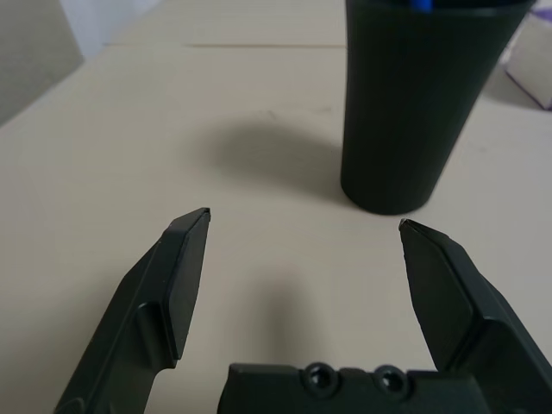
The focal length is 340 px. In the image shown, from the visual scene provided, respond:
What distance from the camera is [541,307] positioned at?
17.2 cm

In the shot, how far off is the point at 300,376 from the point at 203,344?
12.1 centimetres

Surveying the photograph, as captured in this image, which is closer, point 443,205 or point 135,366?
point 135,366

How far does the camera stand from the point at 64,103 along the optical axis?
360 mm

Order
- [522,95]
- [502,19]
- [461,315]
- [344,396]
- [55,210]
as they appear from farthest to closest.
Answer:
[522,95] > [55,210] > [502,19] > [461,315] > [344,396]

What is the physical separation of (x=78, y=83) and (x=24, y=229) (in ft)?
0.776

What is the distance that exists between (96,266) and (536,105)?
1.269ft

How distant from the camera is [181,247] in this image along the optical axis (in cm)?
9.7

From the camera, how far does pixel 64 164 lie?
0.930ft

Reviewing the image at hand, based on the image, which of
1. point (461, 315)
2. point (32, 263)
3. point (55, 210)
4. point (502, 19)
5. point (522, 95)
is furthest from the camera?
point (522, 95)

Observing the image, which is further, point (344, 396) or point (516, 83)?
point (516, 83)

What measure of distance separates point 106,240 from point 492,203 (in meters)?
0.258

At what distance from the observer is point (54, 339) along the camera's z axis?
174mm

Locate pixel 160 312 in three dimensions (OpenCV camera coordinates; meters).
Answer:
(-0.027, 0.025, 0.080)

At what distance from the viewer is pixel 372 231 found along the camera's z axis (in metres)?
0.214

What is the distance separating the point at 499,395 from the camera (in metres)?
0.075

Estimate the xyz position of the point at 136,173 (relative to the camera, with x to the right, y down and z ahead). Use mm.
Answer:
(-110, -28, 269)

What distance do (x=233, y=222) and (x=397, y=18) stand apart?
147 mm

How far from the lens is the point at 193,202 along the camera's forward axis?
0.242 m

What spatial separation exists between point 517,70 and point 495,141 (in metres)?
0.148

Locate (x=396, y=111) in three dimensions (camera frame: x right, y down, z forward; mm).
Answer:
(60, -48, 166)

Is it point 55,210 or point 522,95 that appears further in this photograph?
point 522,95

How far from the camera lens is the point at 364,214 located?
0.736ft
